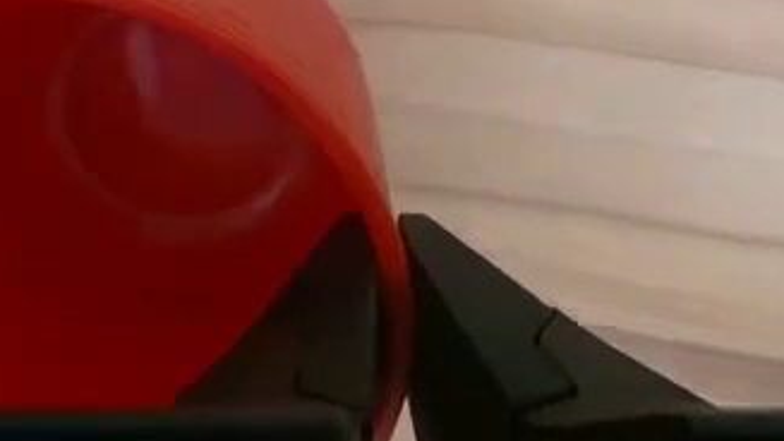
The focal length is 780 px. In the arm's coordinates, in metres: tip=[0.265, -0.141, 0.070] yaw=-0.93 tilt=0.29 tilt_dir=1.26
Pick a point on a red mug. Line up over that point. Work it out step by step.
Red mug: at (37, 156)
Where the gripper would land: (423, 151)
Error right in the image ≈ -0.077 m
Error up in the image ≈ 0.004 m
Image right, in the arm's axes = (cos(yaw), sin(yaw)) = (cos(-0.93), sin(-0.93)) = (0.598, -0.802)
Image up, in the arm's axes = (-sin(yaw), cos(yaw)) = (0.802, 0.598)
Move = error right × image right + error up × image up = -0.077 × (0.598, -0.802) + 0.004 × (0.802, 0.598) = (-0.043, 0.064) m
Target = tip + move = (0.265, -0.141) + (-0.043, 0.064) = (0.222, -0.077) m
Length of the move = √((-0.043)² + 0.064²) = 0.077 m
Lined up already (within 0.02 m)? 0.077 ≥ 0.02, so no
